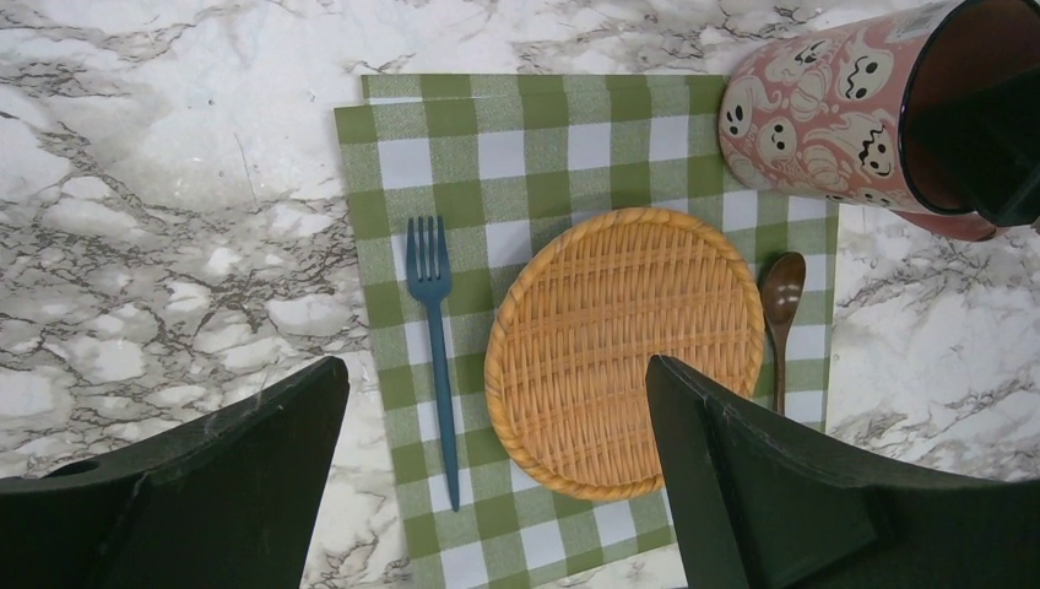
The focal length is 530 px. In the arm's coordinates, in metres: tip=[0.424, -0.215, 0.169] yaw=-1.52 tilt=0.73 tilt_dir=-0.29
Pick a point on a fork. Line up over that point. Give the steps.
Fork: at (427, 266)
Spot straight below the gripper: (430, 287)
Offset right in the picture ≈ -0.001 m
Offset up in the picture ≈ 0.010 m
Picture right, in the arm's axes = (cos(yaw), sin(yaw)) = (cos(-1.52), sin(-1.52)) = (0.051, -0.999)
Picture up, in the arm's axes = (-sin(yaw), cos(yaw)) = (0.999, 0.051)
Move = offset right * picture right + offset up * picture up = -0.001 * (0.051, -0.999) + 0.010 * (0.999, 0.051) = (0.010, 0.002) m
Goal = tip + move = (0.424, -0.215) + (0.010, 0.002) = (0.434, -0.213) m
Length of the move = sqrt(0.010^2 + 0.002^2) = 0.010 m
Lined up to begin with (within 0.02 m)? 0.010 < 0.02, so yes
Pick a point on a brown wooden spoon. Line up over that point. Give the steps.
Brown wooden spoon: at (785, 276)
Spot straight below the gripper: (430, 287)
Offset right in the picture ≈ 0.221 m
Offset up in the picture ≈ -0.001 m
Picture right, in the arm's axes = (cos(yaw), sin(yaw)) = (cos(-1.52), sin(-1.52)) = (0.051, -0.999)
Picture up, in the arm's axes = (-sin(yaw), cos(yaw)) = (0.999, 0.051)
Move = offset right * picture right + offset up * picture up = 0.221 * (0.051, -0.999) + (-0.001) * (0.999, 0.051) = (0.010, -0.221) m
Goal = tip + move = (0.424, -0.215) + (0.010, -0.221) = (0.434, -0.436) m
Length of the move = sqrt(0.010^2 + (-0.221)^2) = 0.221 m
Lined up to begin with (within 0.02 m)? 0.221 >= 0.02, so no
